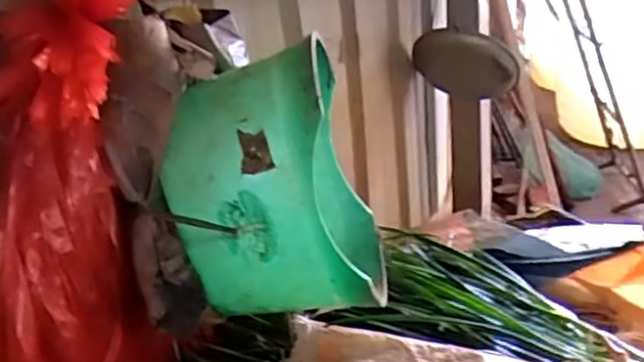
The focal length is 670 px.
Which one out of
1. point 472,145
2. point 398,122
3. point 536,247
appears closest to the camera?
point 536,247

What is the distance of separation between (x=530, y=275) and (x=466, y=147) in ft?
2.41

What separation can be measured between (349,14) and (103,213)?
76.8cm

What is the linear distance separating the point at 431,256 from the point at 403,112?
0.64m

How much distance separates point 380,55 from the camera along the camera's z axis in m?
1.47

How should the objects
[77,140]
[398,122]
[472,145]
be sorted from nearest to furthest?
[77,140] < [398,122] < [472,145]

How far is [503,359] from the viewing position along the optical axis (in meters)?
0.77

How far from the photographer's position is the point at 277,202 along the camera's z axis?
0.67 metres

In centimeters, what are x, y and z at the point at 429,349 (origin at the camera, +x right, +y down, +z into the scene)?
(12.5, 19.7, 78.4)

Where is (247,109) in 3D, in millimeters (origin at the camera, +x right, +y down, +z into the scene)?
(-76, -73, 680)

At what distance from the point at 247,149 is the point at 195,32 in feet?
0.58

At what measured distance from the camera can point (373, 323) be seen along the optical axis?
82.9cm

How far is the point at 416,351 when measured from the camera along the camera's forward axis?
2.562 feet

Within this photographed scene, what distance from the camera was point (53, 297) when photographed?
26.38 inches

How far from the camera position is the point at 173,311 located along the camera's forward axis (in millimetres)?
712

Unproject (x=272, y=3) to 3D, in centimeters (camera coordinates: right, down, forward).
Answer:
(-7.9, -28.5, 107.6)

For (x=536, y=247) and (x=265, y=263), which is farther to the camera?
(x=536, y=247)

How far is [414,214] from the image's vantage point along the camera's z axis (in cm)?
174.1

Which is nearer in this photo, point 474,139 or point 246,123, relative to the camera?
point 246,123

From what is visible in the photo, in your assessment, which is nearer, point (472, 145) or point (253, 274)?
point (253, 274)

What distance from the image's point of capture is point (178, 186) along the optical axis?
2.276ft

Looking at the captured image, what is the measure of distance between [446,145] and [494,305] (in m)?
0.89

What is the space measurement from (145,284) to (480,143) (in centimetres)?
119.8
